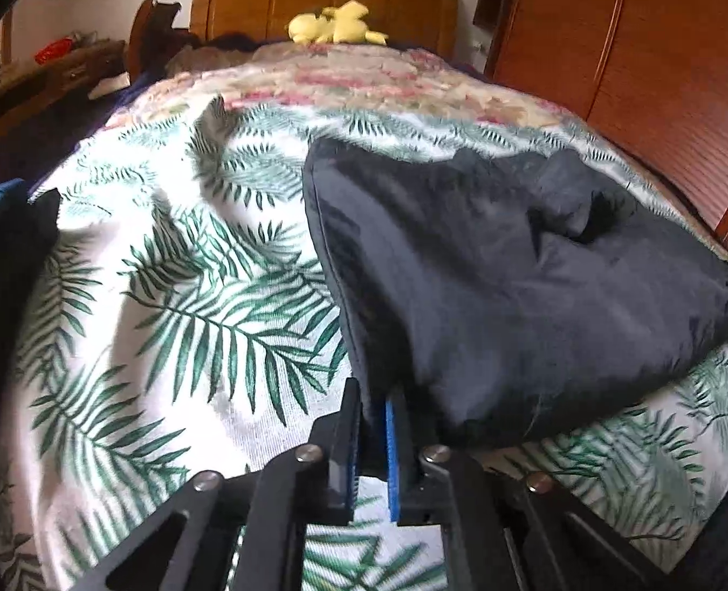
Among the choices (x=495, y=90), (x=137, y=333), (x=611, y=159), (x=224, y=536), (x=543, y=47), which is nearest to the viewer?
(x=224, y=536)

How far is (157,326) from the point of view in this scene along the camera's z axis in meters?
0.168

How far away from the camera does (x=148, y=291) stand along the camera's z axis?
0.180 m

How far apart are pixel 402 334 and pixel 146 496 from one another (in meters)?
0.138

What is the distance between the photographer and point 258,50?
3.544ft

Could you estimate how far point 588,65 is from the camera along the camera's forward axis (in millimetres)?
798

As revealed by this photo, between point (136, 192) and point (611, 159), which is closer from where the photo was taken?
point (136, 192)

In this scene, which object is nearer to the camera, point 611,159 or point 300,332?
point 300,332

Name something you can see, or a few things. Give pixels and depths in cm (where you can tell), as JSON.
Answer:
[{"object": "wooden wardrobe", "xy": [650, 63]}, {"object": "floral quilt", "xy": [358, 80]}, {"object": "yellow plush toy", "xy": [335, 26], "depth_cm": 116.4}, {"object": "cluttered desk", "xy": [29, 90]}, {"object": "large black garment", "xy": [509, 290]}]

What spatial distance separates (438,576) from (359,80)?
3.568 ft

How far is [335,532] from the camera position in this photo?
10.5 centimetres

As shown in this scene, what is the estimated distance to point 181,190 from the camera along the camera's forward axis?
0.858ft

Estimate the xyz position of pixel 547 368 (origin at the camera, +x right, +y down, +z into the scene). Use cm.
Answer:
(8.1, 3.2, 12.9)

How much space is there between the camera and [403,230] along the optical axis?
156 millimetres

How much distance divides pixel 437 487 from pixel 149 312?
18.6cm

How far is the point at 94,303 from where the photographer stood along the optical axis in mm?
160

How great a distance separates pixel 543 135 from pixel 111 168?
33.74 inches

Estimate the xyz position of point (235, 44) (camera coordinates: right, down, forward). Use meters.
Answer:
(-0.586, -1.124, 1.083)
